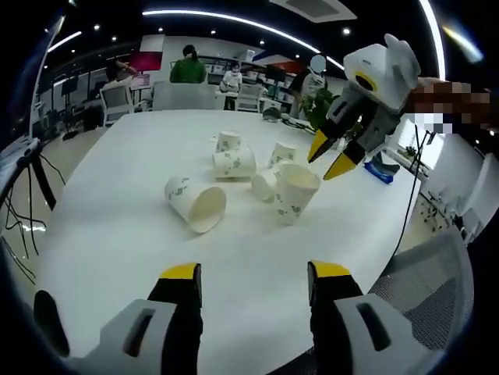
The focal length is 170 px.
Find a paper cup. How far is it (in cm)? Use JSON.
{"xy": [199, 203], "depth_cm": 21.7}
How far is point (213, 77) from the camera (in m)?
3.849
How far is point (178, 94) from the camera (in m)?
0.888
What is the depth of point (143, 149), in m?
0.412
